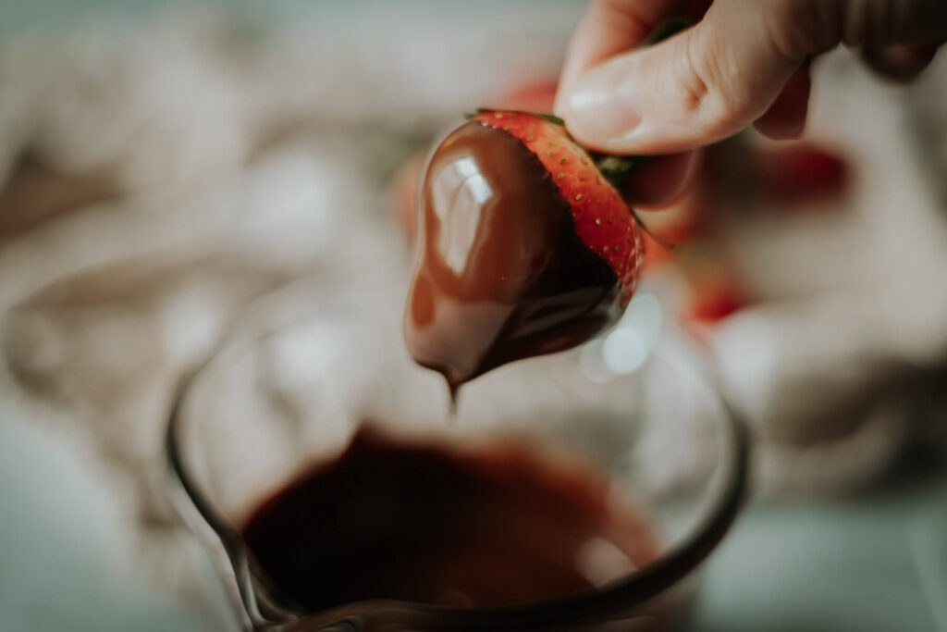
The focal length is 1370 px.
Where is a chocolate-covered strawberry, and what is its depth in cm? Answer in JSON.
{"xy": [516, 247], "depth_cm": 21.3}
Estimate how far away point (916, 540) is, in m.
0.300
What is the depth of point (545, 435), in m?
0.303
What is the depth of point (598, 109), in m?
0.229
